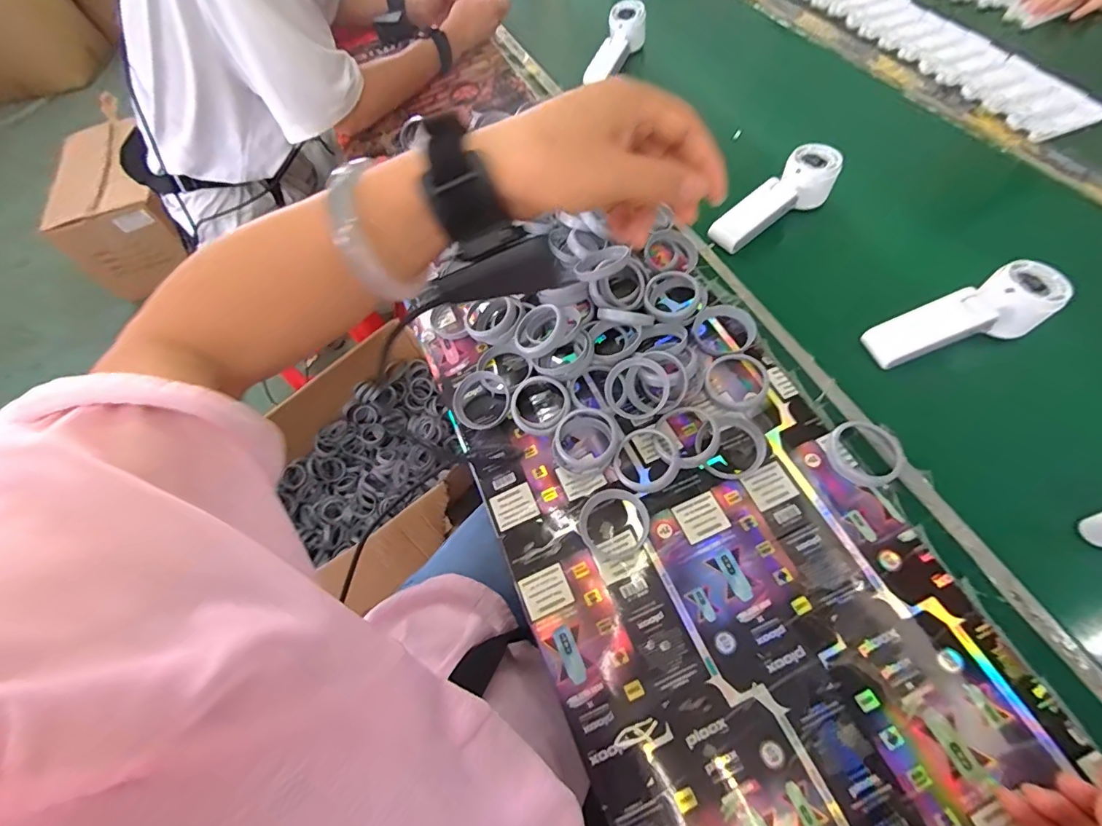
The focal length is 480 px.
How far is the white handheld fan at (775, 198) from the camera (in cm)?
57.1
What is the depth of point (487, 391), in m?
0.476
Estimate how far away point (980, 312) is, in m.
0.429
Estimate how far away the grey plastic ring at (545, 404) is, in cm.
46.2
